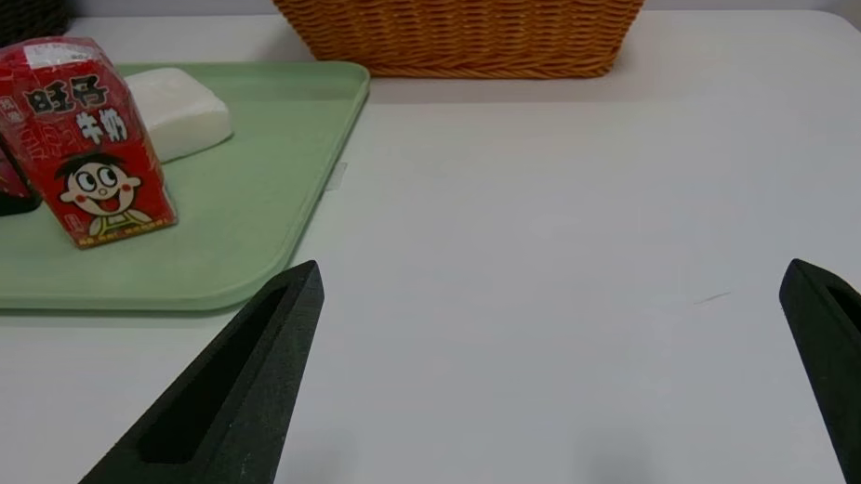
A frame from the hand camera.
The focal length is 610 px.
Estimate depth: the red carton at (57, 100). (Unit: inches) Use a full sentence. The red carton at (57, 100) lies at roughly 10.1 in from the camera.
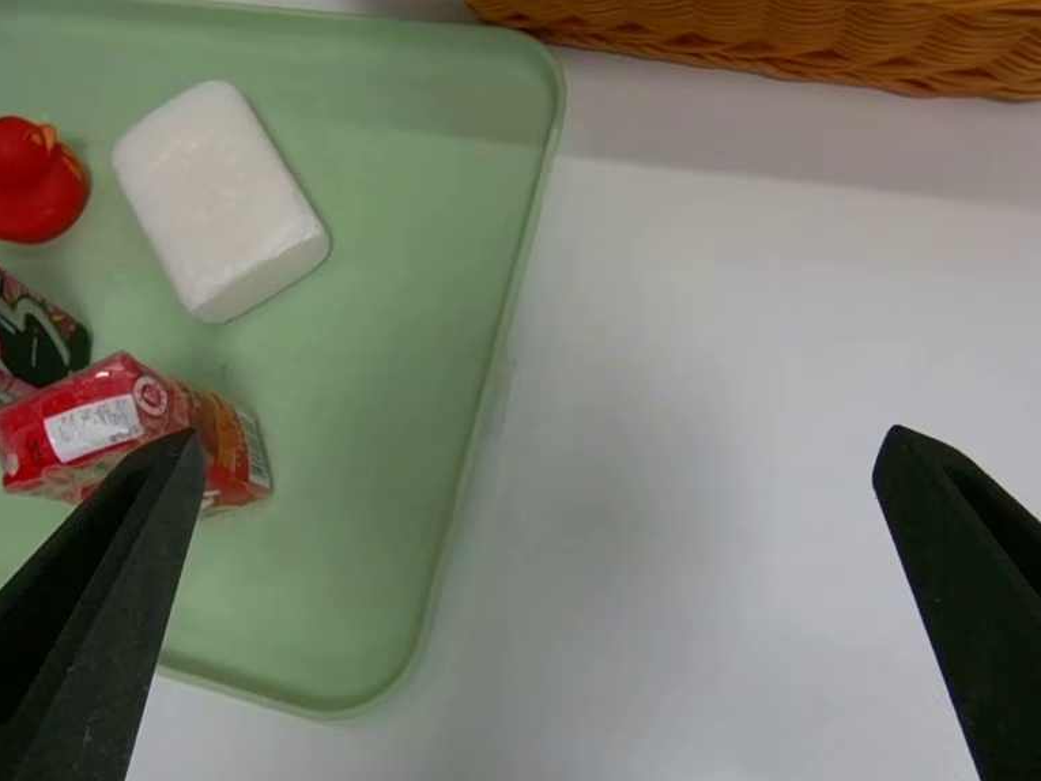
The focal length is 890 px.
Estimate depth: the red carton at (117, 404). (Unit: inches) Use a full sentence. The red carton at (117, 404) lies at roughly 9.6 in from the camera.
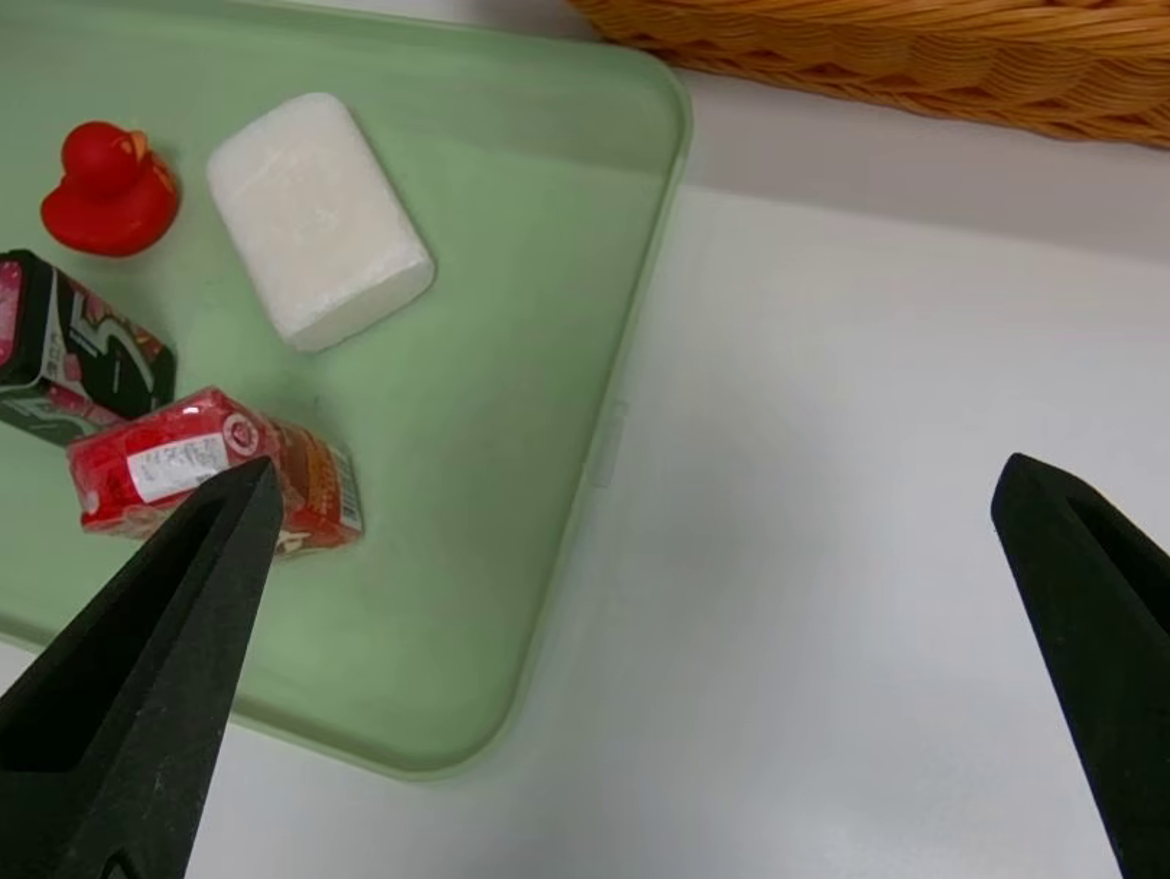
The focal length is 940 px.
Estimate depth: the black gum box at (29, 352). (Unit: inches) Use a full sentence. The black gum box at (29, 352) lies at roughly 11.0 in from the camera.
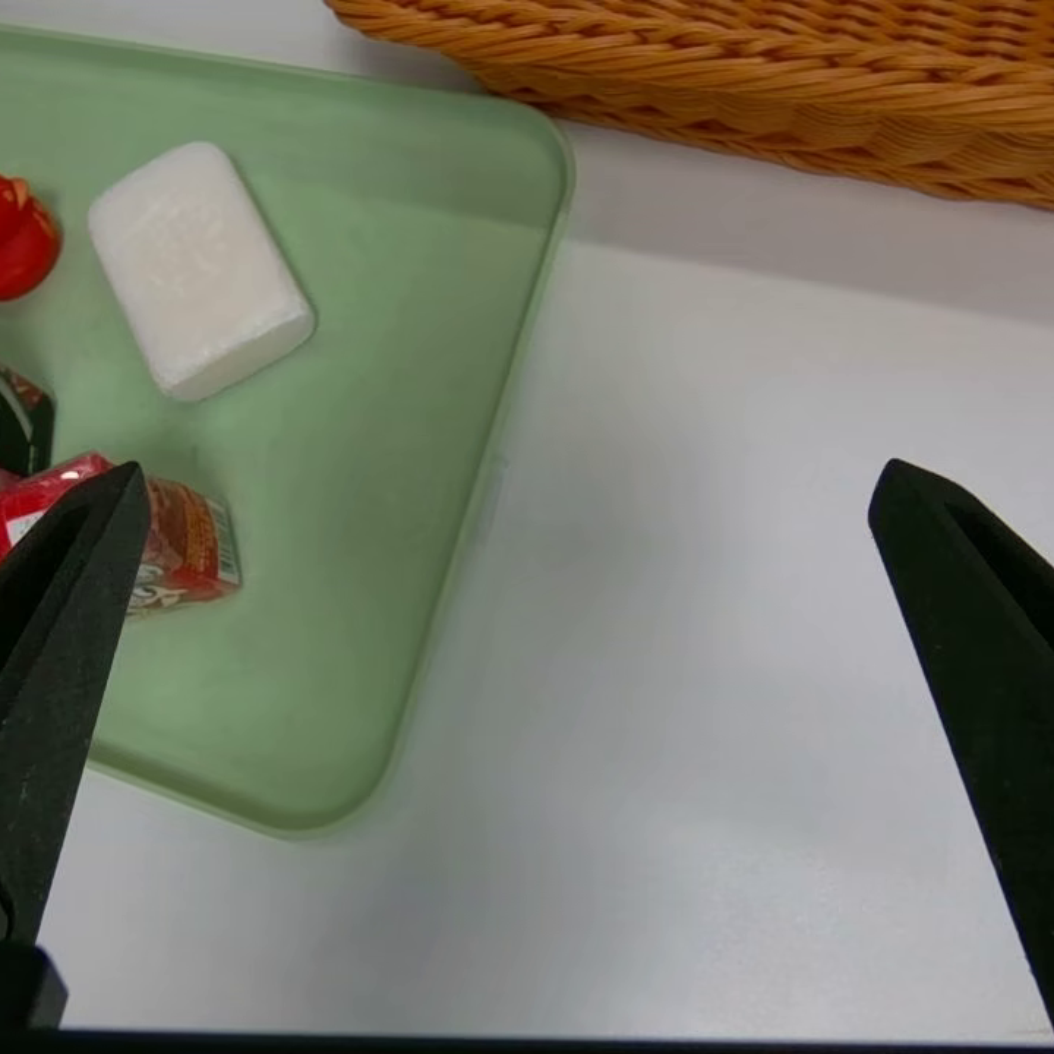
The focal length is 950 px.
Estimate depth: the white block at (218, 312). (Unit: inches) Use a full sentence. The white block at (218, 312) lies at roughly 12.9 in from the camera.
